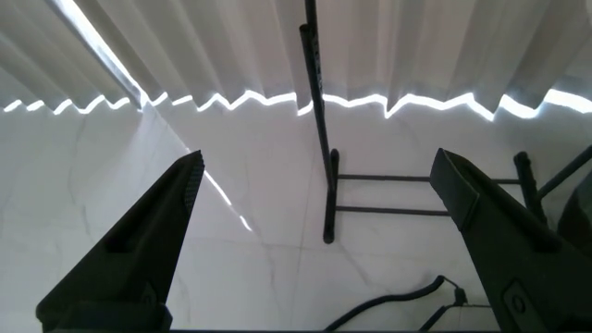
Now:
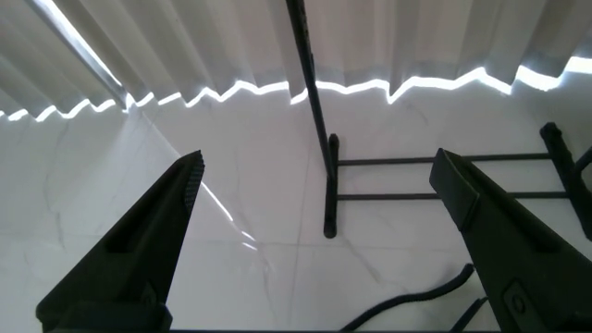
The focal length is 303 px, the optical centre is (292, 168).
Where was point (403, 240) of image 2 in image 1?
[390, 249]
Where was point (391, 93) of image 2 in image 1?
[388, 109]
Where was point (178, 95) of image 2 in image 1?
[190, 98]
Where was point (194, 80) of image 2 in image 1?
[206, 87]
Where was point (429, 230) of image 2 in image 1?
[412, 241]
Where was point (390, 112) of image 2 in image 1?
[386, 129]
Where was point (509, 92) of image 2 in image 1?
[491, 118]
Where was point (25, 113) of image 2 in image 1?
[42, 104]
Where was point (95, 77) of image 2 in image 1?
[110, 75]
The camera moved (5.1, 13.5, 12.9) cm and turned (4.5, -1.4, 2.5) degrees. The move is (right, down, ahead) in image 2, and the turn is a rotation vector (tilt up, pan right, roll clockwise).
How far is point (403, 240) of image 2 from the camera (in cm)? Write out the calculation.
In image 1: (390, 249)
Lens distortion: small
Without the rotation = (390, 249) rotated by (-4.5, 1.4, -2.5) degrees = (405, 271)
Shift in y = 271 - 240 = 31 px
Pixels from centre = 271 - 168 = 103 px
Depth = (focal length * move down - pixels from centre * move ahead) / shift = (303 * 13.5 - 103 * 12.9) / 31 = (4090.5 - 1328.7) / 31 = 2761.8 / 31 = 89.1 cm
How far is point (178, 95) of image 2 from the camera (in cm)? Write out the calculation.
In image 1: (190, 98)
Lens distortion: small
Without the rotation = (190, 98) rotated by (-4.5, 1.4, -2.5) degrees = (197, 127)
Shift in y = 127 - 95 = 32 px
Pixels from centre = 127 - 168 = -41 px
Depth = (focal length * move down - pixels from centre * move ahead) / shift = (303 * 13.5 - (-41) * 12.9) / 32 = (4090.5 - (-528.9)) / 32 = 4619.4 / 32 = 144.4 cm
